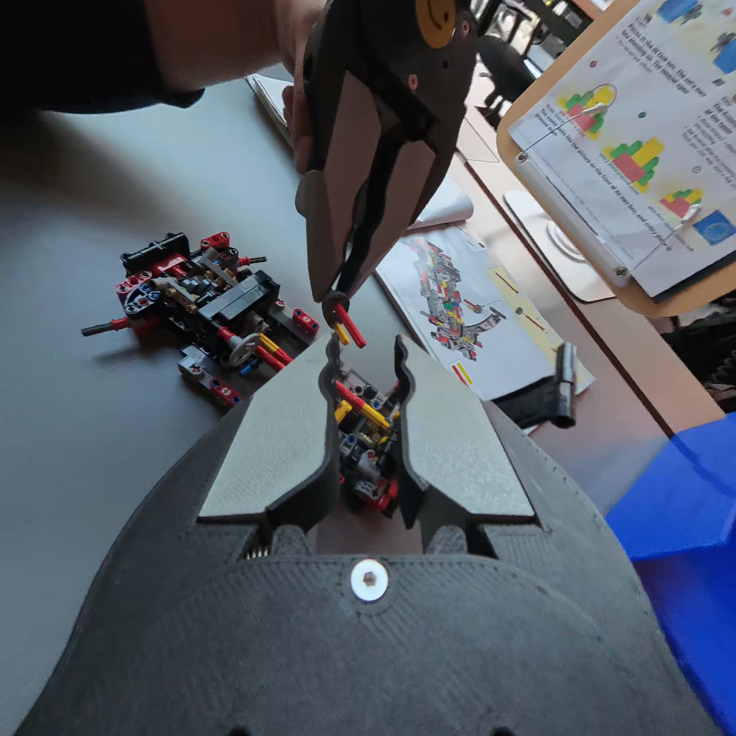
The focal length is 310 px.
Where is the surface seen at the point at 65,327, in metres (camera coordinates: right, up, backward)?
(-0.189, 0.025, -0.192)

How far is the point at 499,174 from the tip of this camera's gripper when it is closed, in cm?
54.7

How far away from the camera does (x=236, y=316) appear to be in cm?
18.3

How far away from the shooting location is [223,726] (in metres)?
0.037

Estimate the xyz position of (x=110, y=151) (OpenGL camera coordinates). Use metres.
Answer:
(-0.217, 0.183, -0.261)

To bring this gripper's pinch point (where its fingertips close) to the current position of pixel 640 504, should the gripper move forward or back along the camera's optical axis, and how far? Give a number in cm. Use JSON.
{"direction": "forward", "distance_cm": 11.5}

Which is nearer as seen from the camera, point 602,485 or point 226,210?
point 226,210

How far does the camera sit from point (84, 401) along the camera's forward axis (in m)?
0.180

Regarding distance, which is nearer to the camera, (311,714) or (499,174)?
(311,714)

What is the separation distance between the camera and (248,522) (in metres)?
0.062

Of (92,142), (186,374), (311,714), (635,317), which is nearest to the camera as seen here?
(311,714)

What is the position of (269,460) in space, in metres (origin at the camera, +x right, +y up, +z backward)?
(-0.024, -0.022, -0.075)

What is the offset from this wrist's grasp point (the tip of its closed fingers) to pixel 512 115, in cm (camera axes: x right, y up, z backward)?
(19.2, 32.1, -25.8)

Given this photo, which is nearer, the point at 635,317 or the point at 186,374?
the point at 186,374

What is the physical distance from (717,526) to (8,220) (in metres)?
0.494

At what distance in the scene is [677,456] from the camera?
31.7 cm

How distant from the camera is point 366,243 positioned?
173 millimetres

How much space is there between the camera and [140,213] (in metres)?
0.246

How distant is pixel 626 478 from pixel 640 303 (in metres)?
0.206

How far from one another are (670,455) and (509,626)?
1.374ft

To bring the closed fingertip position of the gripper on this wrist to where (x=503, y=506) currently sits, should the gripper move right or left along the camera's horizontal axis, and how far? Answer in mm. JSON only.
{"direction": "right", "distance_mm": 29}

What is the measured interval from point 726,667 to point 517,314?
0.356 metres

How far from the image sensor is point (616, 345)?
1.409ft

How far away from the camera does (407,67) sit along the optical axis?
0.470 ft

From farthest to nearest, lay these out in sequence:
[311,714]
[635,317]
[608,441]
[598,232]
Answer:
[635,317] → [598,232] → [608,441] → [311,714]

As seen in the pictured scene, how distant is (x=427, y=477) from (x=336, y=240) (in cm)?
13.0

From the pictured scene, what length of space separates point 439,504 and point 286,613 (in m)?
0.035
